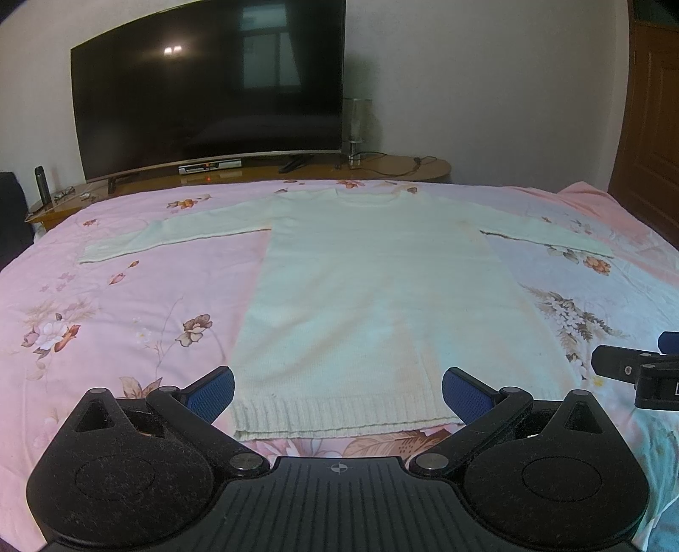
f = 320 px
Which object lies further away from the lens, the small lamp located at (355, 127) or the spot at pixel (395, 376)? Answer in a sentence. When the small lamp located at (355, 127) and the spot at pixel (395, 376) are compared by camera distance, the farther is the small lamp located at (355, 127).
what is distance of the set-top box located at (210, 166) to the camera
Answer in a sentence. From where the picture was taken, the set-top box located at (210, 166) is about 110.9 centimeters away.
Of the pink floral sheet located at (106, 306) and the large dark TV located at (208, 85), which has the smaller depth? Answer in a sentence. Between the pink floral sheet located at (106, 306) and the large dark TV located at (208, 85), the one closer to the camera is the pink floral sheet.
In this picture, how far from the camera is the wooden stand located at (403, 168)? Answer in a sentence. Looking through the camera, the wooden stand located at (403, 168) is about 117.5 centimeters away.
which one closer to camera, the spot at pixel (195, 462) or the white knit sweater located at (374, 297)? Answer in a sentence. For the spot at pixel (195, 462) versus the white knit sweater located at (374, 297), closer to the camera is the spot at pixel (195, 462).
